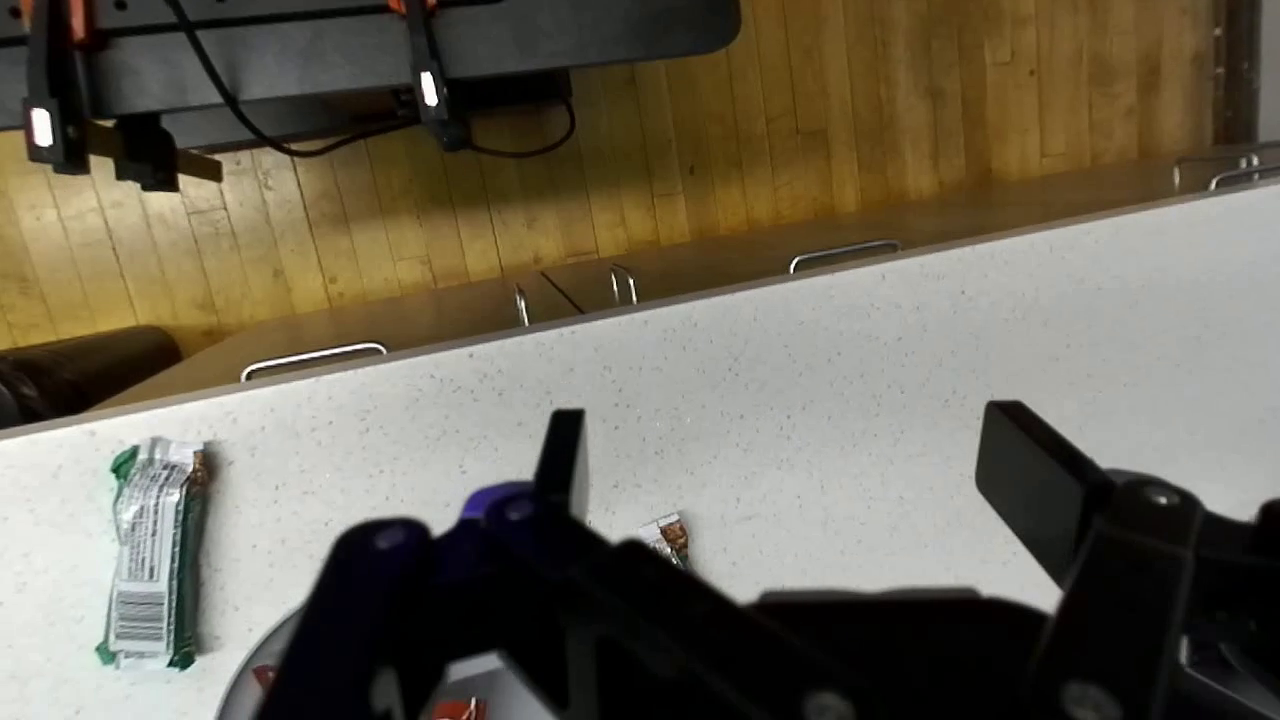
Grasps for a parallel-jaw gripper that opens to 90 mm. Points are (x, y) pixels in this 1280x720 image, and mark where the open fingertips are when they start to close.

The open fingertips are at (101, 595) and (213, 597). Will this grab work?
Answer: Yes

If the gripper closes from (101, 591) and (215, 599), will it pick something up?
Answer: Yes

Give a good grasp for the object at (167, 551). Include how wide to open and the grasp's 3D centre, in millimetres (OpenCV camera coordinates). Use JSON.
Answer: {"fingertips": [[107, 555], [218, 558]], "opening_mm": 57, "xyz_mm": [-281, 120, 426]}

